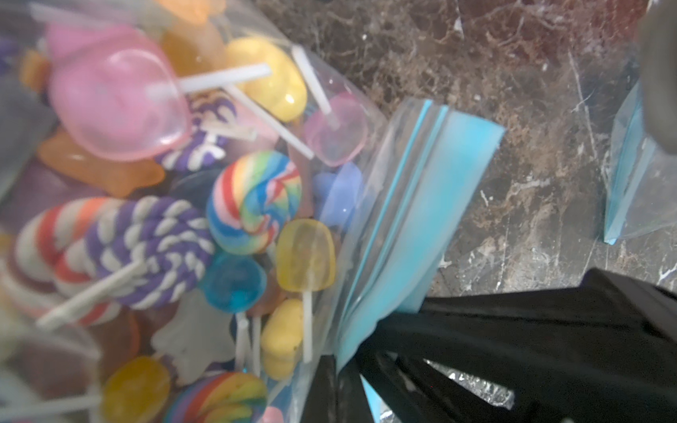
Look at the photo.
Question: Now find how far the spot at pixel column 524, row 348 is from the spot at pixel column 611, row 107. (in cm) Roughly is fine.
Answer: 23 centimeters.

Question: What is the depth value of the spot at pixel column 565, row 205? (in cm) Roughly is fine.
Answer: 19 centimeters.

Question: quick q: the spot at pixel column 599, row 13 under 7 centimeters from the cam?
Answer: No.

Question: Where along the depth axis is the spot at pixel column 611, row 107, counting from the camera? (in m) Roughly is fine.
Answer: 0.20 meters.

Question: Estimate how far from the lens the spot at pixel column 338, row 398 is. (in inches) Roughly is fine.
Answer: 3 inches.

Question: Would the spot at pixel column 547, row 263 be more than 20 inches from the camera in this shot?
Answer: No.

